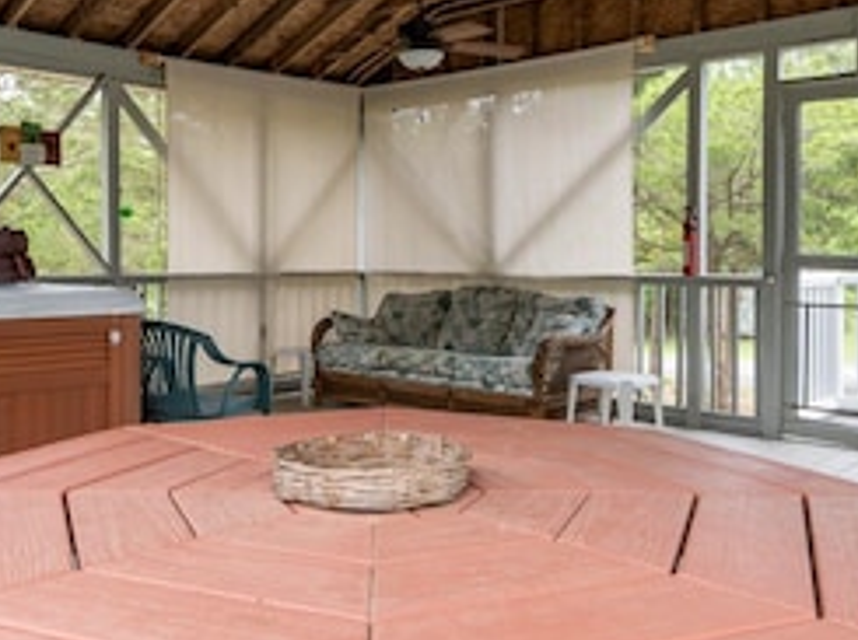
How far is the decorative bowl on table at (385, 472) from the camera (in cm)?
147.7
